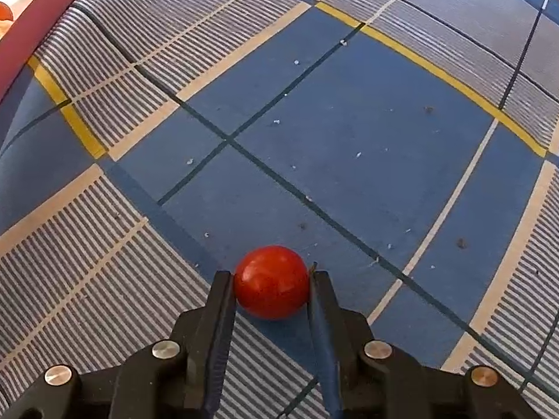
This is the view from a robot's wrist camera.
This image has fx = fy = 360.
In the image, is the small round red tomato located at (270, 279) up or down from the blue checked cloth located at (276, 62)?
down
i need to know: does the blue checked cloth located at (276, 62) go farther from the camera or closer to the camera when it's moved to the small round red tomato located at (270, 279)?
closer
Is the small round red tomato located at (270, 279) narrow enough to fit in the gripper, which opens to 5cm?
yes
